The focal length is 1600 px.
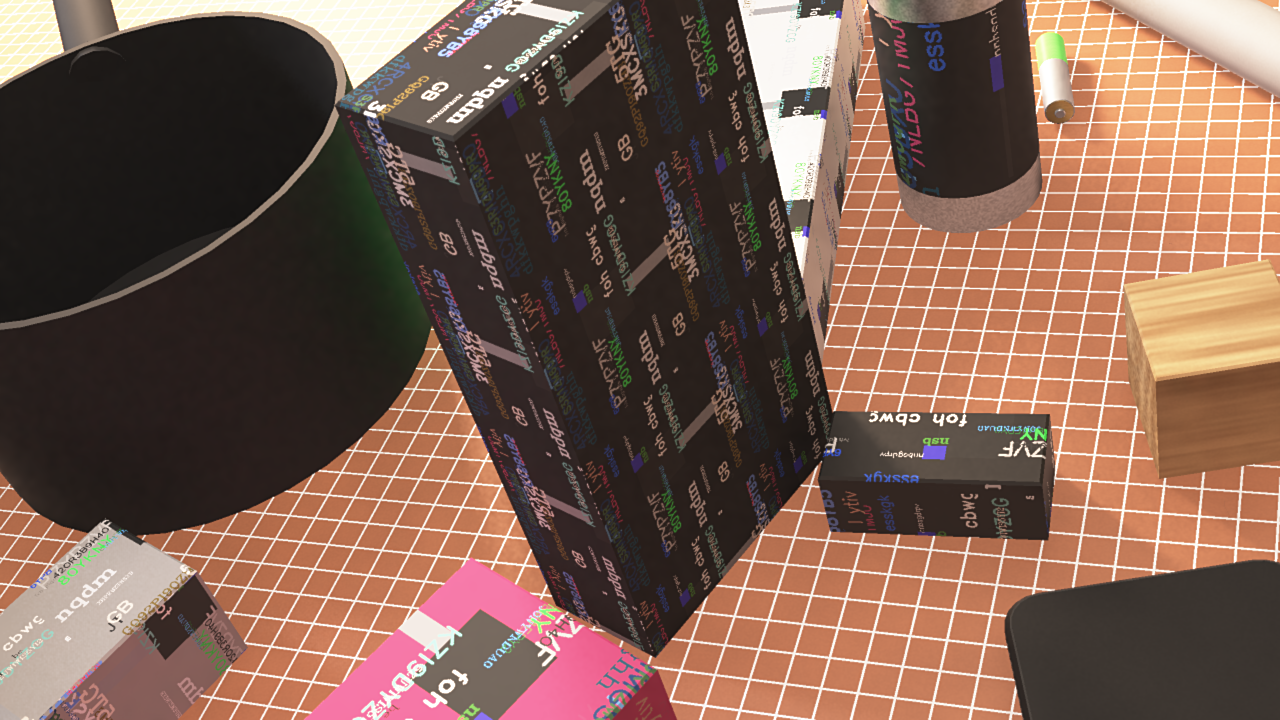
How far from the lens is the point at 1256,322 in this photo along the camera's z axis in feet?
1.386

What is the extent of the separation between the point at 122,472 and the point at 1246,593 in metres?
0.333

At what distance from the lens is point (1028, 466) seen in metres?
0.426

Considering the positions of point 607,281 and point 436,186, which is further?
point 607,281

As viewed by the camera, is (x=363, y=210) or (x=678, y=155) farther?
(x=363, y=210)

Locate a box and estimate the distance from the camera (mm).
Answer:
(939, 474), 431 mm

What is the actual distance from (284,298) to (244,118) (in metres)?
0.143

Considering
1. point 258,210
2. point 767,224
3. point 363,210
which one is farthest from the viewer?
point 363,210

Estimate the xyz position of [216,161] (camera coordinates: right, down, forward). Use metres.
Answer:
(-0.165, -0.077, 0.623)

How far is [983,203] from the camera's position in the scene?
0.529 meters

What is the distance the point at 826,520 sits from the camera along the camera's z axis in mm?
461

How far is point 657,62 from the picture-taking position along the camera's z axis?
365 millimetres

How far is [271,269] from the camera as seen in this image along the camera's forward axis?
484 mm

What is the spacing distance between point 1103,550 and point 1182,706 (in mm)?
58

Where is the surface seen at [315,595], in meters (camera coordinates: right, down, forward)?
(-0.099, 0.072, 0.488)

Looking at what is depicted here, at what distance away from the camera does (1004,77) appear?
50.0 centimetres

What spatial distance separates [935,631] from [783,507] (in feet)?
0.211

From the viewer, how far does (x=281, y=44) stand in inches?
22.49
